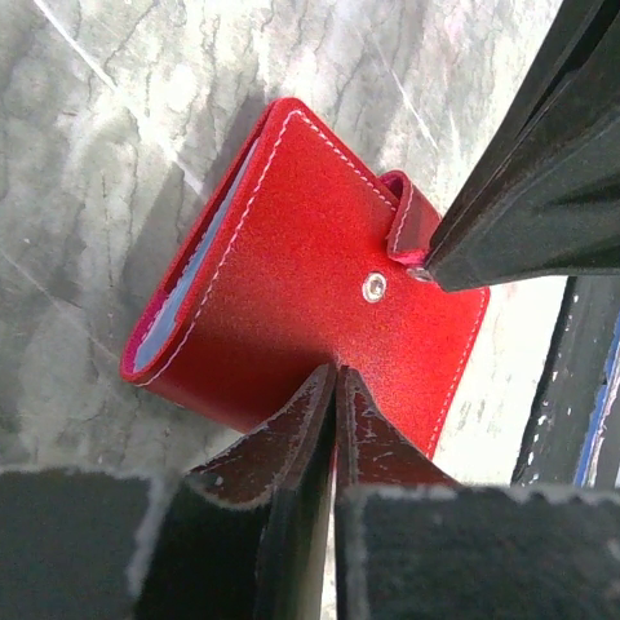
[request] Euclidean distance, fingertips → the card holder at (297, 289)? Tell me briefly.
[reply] Right now, the card holder at (297, 289) is 27 millimeters from the gripper tips.
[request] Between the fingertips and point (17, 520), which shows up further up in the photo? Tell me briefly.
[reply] The fingertips are further up in the photo.
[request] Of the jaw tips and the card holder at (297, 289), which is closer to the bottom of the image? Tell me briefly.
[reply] The jaw tips are nearer the bottom of the image than the card holder at (297, 289).
